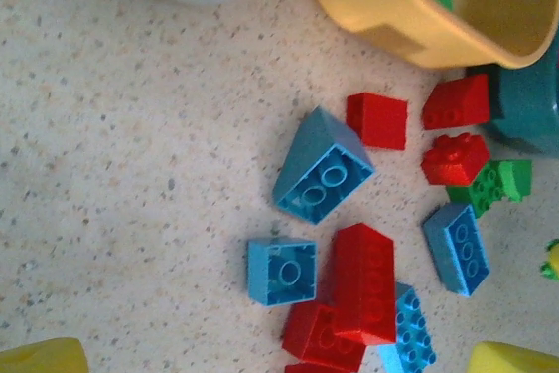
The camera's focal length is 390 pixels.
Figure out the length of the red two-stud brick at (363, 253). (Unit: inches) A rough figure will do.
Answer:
Around 3 in long.
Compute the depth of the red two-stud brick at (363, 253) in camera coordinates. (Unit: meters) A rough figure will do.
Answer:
It's about 0.22 m away.
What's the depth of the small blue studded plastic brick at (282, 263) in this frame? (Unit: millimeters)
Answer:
The depth is 198 mm.
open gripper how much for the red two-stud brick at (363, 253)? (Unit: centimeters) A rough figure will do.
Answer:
Just about 4 cm.
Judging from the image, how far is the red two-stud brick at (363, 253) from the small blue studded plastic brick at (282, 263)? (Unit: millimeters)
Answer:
Approximately 52 mm.
